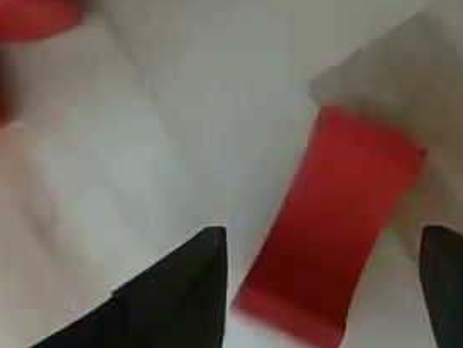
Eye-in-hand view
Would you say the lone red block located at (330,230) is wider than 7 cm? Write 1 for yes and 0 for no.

0

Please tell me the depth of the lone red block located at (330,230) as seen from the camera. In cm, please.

14.7 cm

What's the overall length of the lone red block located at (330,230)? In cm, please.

6.2 cm

